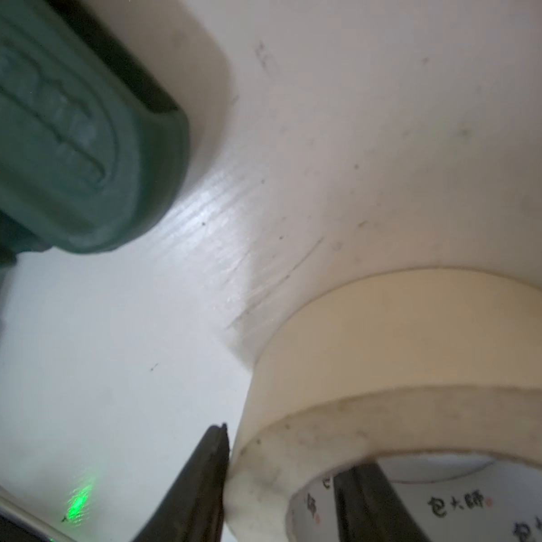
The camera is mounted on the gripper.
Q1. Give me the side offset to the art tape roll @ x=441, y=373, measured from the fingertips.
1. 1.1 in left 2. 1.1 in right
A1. 2

